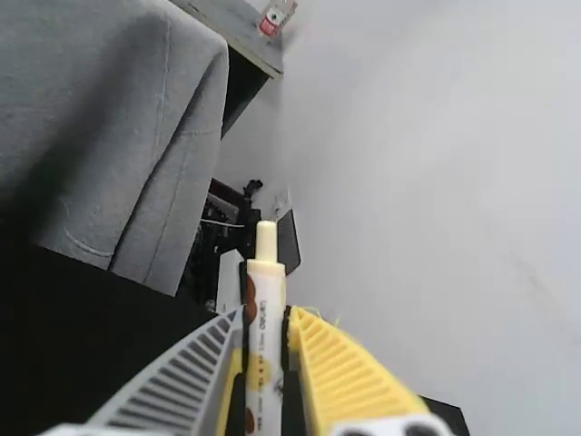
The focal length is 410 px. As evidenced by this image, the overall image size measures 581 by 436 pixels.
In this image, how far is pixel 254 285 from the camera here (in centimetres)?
12.0

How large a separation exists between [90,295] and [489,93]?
38.44 inches

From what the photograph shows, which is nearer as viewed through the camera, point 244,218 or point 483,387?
point 483,387

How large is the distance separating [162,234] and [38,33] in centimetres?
29.3

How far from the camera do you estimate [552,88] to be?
85.7 centimetres

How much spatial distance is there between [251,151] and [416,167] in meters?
0.856

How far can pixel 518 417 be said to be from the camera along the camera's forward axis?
25.26 inches

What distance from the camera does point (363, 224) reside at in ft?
3.797

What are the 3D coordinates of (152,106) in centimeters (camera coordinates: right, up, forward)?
(-15.2, 12.9, 49.4)

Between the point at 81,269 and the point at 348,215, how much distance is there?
2.978 feet

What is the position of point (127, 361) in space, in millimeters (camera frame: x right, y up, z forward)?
(-146, -141, 397)

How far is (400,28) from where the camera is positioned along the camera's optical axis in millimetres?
1469

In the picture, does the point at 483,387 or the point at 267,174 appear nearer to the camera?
the point at 483,387

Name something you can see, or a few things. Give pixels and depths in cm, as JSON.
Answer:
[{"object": "cream pen", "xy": [264, 272], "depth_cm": 11.9}]

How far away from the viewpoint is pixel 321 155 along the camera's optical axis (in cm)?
152.4

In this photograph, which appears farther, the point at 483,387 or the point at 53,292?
the point at 483,387

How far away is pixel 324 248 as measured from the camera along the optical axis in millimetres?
1260

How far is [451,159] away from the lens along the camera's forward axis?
1.001 metres
